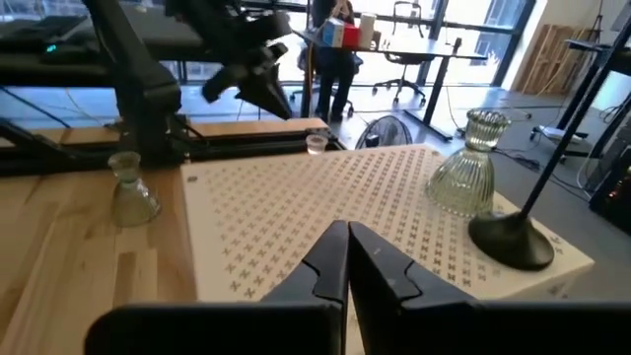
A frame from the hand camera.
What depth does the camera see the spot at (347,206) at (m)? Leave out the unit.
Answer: 0.30
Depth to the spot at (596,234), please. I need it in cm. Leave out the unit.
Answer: 203
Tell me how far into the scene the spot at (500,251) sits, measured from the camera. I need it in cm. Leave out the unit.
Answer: 26
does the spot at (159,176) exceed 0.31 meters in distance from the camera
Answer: yep
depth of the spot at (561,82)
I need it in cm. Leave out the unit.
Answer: 493
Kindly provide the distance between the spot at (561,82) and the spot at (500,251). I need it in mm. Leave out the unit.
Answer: 6093
